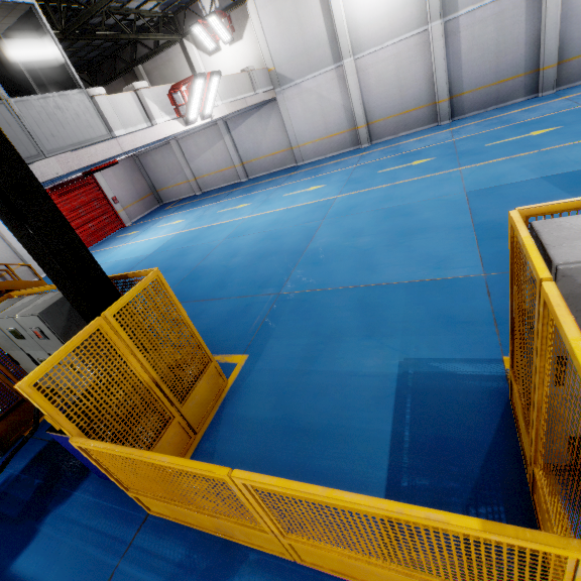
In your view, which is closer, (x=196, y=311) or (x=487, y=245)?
(x=487, y=245)

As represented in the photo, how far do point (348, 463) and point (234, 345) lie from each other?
3.25m

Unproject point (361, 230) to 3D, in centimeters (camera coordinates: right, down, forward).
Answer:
(190, -162, 865)

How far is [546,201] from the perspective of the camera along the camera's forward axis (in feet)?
22.2

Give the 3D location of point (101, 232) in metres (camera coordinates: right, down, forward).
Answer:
(-12.04, -3.71, 20.49)

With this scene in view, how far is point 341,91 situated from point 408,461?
58.2 ft

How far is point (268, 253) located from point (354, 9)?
13064mm

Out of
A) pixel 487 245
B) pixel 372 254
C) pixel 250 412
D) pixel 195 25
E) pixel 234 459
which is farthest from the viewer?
pixel 195 25

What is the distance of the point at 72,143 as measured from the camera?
25.1 feet

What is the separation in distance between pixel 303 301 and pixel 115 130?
6.98m

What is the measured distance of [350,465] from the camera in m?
3.60

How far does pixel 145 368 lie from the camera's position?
4037mm

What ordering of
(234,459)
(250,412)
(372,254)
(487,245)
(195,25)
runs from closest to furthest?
(234,459) < (250,412) < (487,245) < (372,254) < (195,25)

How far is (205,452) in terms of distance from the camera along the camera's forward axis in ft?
14.4

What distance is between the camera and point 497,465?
3.13 meters

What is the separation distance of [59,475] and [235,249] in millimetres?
7341

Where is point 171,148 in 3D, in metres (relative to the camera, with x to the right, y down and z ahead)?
(-8.06, -9.64, 21.80)

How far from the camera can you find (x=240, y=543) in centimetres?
331

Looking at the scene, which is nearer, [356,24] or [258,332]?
[258,332]

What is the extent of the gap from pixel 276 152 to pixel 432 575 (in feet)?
66.6

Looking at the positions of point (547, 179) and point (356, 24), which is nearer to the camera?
point (547, 179)

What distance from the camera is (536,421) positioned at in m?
2.33

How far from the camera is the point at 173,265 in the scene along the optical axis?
1149cm
